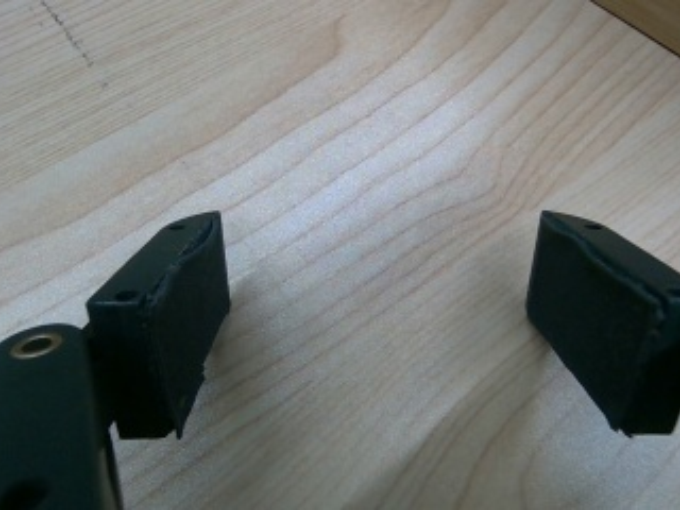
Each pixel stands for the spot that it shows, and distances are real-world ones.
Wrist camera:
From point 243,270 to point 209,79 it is 0.062 metres.
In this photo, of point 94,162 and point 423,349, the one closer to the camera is point 423,349.
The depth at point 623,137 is 0.124 metres.
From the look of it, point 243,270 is 0.108 metres from the camera.
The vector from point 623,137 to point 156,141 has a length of 0.127 metres.
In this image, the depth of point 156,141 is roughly 0.124 metres.
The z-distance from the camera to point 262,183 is 0.118 metres.
